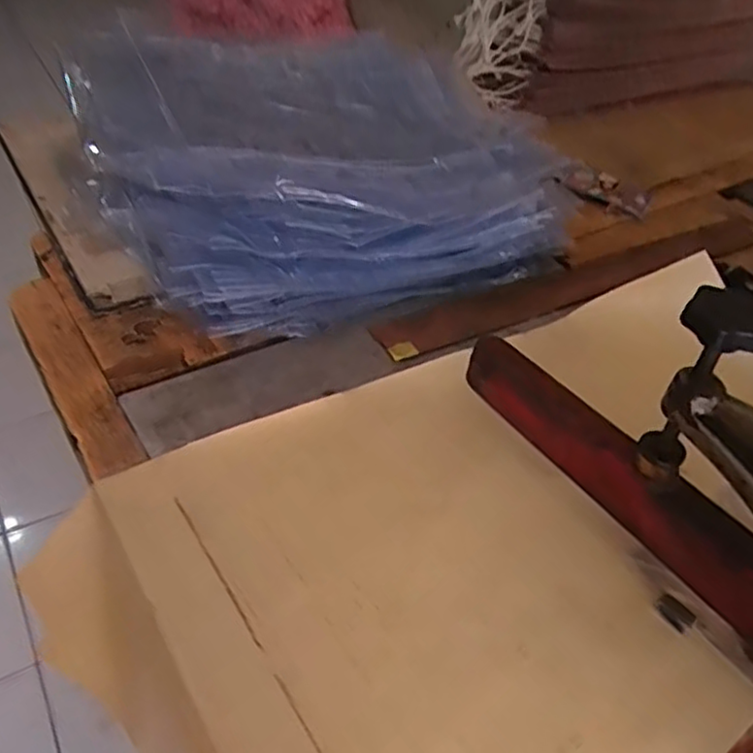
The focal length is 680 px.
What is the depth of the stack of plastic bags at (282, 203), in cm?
60.0
